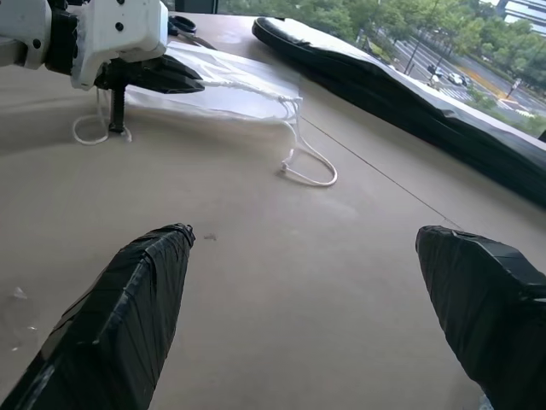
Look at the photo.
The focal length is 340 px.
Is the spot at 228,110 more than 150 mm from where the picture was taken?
yes
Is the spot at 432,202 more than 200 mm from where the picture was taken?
yes
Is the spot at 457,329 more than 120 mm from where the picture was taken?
no
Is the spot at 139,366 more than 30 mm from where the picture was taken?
yes
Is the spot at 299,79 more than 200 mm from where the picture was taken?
yes
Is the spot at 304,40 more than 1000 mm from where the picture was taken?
no
